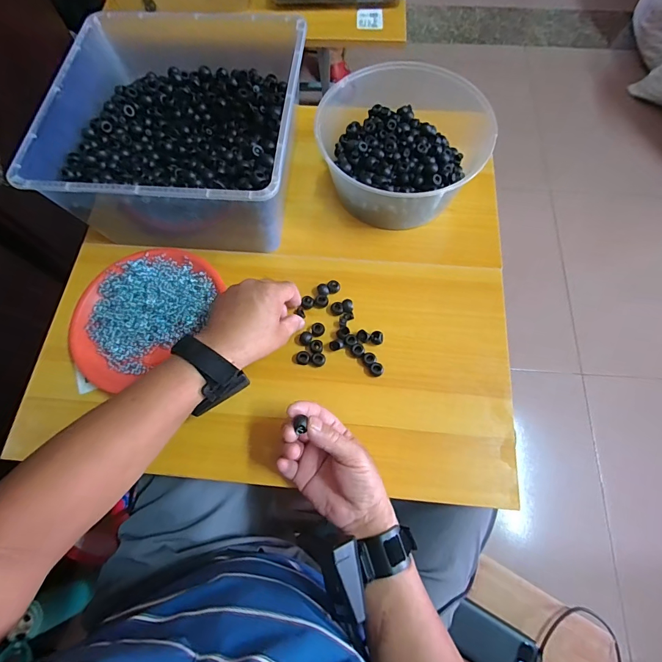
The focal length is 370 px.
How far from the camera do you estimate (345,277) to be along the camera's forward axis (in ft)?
1.646

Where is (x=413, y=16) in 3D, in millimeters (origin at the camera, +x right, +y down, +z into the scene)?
(305, -1157, 1348)

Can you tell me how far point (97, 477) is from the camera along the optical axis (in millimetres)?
312

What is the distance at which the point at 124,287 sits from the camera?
0.459m

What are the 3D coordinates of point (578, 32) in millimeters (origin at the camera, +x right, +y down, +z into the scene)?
(869, -1049, 1284)

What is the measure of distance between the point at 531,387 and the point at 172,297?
0.910 meters

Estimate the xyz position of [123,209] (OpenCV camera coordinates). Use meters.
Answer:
(-0.290, -0.169, 0.510)

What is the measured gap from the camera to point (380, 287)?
491 mm

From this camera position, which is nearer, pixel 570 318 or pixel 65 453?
pixel 65 453

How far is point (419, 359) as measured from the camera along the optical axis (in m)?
0.461

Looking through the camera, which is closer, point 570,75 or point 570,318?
point 570,318

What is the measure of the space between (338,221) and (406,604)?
471 mm

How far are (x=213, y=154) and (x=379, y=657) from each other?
0.592 metres

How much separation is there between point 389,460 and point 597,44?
1.683 metres

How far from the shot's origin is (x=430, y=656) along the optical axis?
31.7 cm

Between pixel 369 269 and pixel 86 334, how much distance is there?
375mm

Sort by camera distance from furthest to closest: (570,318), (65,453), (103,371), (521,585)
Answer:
(570,318) → (521,585) → (103,371) → (65,453)

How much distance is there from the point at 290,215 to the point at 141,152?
219 mm

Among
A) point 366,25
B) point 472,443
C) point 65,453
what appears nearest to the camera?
point 65,453

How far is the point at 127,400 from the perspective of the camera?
1.088ft

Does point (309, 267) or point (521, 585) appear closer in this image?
point (309, 267)

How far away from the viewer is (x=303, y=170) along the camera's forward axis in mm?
566

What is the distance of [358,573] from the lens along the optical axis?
335 mm
